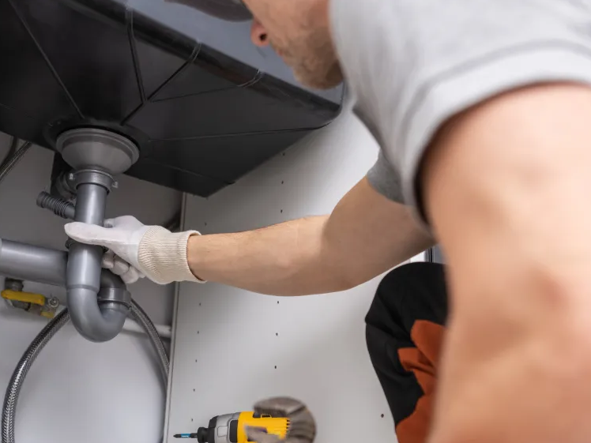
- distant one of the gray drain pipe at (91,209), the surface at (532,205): The gray drain pipe at (91,209)
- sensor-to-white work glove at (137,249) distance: 1190 mm
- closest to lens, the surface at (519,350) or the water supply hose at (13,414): The surface at (519,350)
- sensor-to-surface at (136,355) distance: 1504 mm
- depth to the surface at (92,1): 1016 mm
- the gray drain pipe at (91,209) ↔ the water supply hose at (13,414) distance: 327 mm
